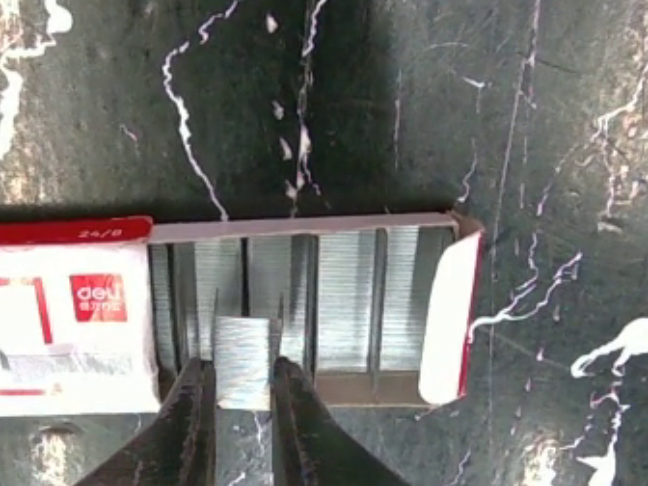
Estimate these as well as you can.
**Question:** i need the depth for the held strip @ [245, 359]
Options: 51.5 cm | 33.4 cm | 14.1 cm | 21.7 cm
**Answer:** 14.1 cm

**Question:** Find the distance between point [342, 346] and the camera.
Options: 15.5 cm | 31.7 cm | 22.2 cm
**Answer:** 15.5 cm

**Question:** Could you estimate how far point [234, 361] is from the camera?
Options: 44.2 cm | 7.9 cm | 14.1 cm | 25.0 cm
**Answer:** 14.1 cm

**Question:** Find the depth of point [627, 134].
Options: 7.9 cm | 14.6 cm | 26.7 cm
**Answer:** 14.6 cm

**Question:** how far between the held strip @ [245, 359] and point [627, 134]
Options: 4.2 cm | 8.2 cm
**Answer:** 8.2 cm

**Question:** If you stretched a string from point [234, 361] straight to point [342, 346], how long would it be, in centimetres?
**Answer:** 2.5 cm

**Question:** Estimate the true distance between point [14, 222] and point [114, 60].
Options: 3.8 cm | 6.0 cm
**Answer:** 3.8 cm

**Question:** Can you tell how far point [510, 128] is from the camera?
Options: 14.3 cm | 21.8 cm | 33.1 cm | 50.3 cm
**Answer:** 14.3 cm

